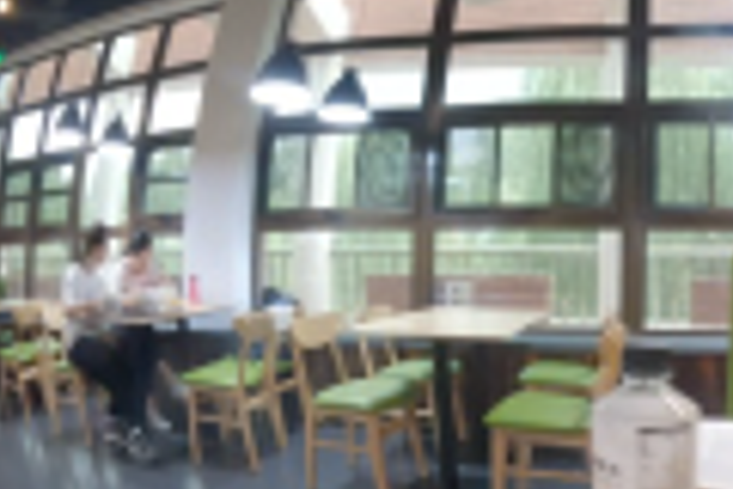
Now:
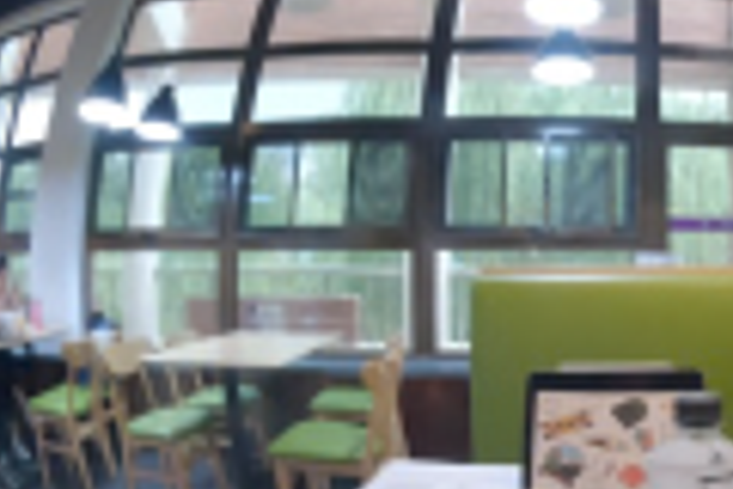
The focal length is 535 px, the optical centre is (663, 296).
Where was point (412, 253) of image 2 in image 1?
[620, 233]
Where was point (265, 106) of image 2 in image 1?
[455, 91]
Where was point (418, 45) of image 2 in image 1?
[612, 31]
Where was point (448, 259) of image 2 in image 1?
[658, 239]
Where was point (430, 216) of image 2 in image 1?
[639, 198]
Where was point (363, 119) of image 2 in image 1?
[561, 102]
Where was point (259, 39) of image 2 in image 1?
[443, 26]
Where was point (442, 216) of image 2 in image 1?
[651, 198]
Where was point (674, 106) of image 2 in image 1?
out of view
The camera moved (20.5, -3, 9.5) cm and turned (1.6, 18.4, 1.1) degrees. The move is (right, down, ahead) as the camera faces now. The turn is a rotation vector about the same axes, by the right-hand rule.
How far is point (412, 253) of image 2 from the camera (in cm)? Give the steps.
In image 1: (620, 233)
Lens distortion: too large to triangulate
Estimated depth ≈ 288.4 cm
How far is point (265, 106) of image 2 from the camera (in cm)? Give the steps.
In image 1: (455, 91)
Lens distortion: too large to triangulate
Estimated depth ≈ 248.4 cm
